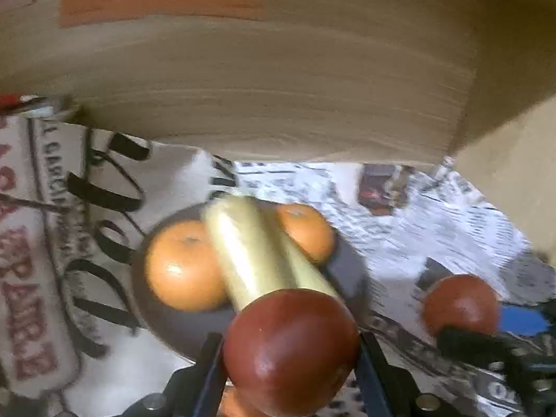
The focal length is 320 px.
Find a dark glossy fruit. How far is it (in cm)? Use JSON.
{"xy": [463, 301], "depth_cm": 15.4}
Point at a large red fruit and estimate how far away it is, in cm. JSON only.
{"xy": [290, 349], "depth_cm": 9.4}
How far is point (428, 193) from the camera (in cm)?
46.7
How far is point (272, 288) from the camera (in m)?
0.185
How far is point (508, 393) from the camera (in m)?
0.205
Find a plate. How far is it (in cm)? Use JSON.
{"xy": [182, 330], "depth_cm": 20.7}
